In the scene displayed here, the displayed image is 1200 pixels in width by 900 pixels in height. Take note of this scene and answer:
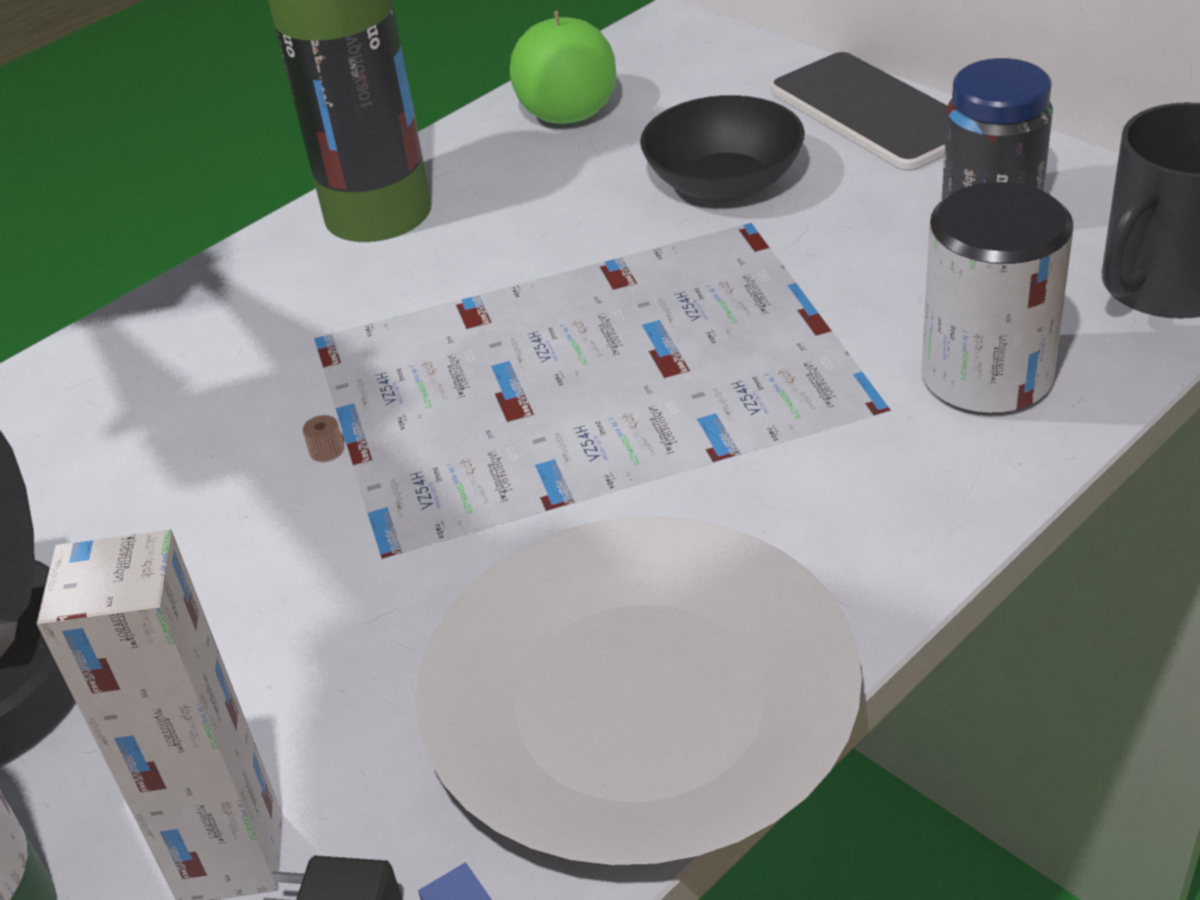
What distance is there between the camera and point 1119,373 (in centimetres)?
88.3

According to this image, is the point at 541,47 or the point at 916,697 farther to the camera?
the point at 916,697

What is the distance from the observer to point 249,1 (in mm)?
3312

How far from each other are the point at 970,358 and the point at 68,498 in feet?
1.68

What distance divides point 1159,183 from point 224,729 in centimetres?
58.3

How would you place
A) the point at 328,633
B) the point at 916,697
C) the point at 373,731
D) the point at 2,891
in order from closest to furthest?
1. the point at 2,891
2. the point at 373,731
3. the point at 328,633
4. the point at 916,697

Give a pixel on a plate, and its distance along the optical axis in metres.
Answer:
(638,690), 0.739 metres

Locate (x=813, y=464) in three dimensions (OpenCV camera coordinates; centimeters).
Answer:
(11.7, 0.8, 85.0)

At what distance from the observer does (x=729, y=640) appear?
75.7cm

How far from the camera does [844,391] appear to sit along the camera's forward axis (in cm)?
89.3

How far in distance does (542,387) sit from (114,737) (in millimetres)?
385

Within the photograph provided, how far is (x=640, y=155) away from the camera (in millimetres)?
1106

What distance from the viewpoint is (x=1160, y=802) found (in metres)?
1.39

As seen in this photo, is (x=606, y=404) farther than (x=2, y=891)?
Yes

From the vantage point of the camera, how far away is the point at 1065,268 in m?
0.82

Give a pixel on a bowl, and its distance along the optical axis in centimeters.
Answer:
[722,145], 109.2 centimeters

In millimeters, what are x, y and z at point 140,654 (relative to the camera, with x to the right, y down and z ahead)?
(-170, 75, 572)

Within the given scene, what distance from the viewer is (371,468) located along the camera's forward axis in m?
0.88

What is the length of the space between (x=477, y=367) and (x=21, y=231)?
2.02 meters
